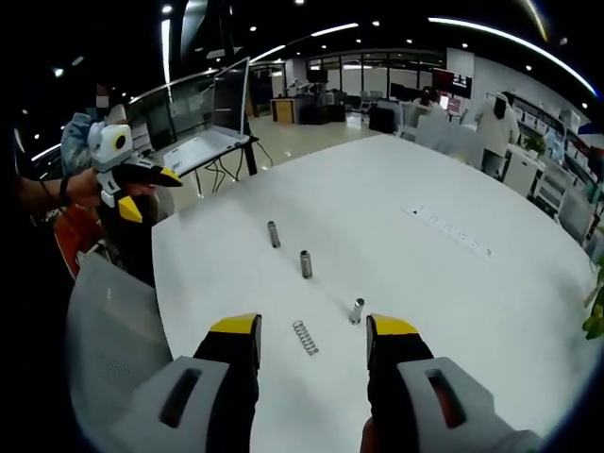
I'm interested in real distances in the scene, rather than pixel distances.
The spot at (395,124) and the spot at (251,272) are 15 ft apart.
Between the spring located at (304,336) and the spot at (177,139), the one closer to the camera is the spring located at (304,336).
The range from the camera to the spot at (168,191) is 7 ft.
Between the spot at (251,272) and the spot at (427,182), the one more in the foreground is the spot at (251,272).
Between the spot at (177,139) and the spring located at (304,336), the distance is 21 ft.
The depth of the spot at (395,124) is 12 ft.
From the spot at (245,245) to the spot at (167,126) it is 21 ft.
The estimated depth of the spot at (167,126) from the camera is 14 ft.
